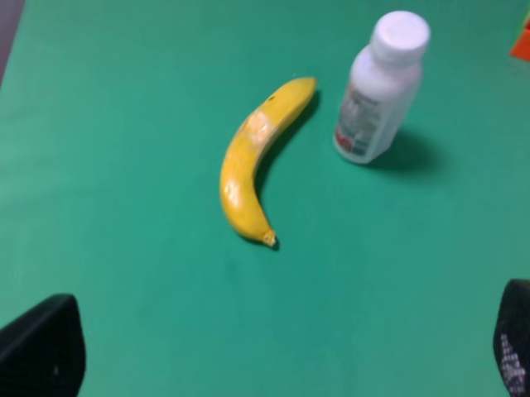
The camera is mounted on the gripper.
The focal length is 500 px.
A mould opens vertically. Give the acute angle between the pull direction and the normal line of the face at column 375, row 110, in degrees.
~87 deg.

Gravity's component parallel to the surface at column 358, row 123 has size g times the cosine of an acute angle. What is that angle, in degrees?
~0 deg.

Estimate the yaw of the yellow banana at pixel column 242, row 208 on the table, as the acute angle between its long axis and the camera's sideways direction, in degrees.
~76 deg.

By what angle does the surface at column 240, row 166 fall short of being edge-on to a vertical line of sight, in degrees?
~87 deg.

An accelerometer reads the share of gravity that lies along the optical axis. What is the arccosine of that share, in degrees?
~27 deg.

